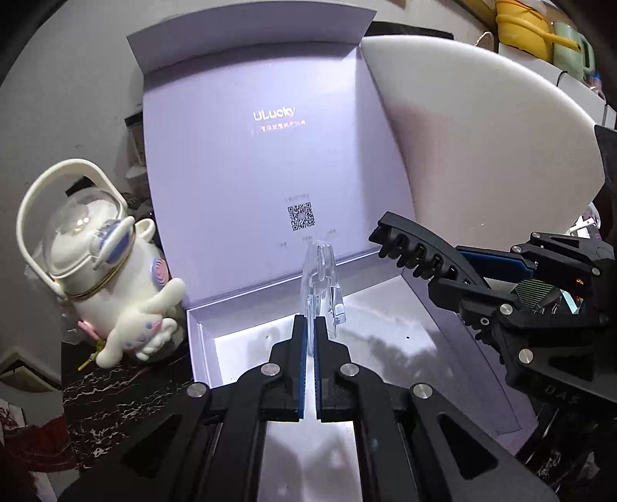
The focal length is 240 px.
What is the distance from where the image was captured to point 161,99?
139mm

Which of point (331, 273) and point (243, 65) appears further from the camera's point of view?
point (243, 65)

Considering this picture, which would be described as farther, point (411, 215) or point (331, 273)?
point (411, 215)

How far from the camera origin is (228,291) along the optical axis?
0.177 meters

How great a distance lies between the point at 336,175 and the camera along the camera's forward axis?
185 millimetres

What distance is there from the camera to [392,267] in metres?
0.235

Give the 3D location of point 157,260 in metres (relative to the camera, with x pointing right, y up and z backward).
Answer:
(-0.113, 0.001, -0.154)

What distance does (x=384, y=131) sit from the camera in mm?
191

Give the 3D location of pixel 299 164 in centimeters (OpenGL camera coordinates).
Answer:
(-0.7, 7.7, -17.7)

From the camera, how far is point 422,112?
0.159 meters

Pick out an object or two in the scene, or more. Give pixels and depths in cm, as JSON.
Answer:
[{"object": "toy kettle", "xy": [104, 267], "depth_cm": 10.5}, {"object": "open box", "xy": [386, 340], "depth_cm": 20.6}]

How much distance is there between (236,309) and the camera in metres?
0.189

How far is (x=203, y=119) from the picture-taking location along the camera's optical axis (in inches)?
6.01

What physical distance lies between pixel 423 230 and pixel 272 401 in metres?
0.121

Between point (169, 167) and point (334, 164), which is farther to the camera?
point (334, 164)

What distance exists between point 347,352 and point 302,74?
22.0 cm

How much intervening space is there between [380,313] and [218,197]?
0.181 meters

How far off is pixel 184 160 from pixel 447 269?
19.8 cm
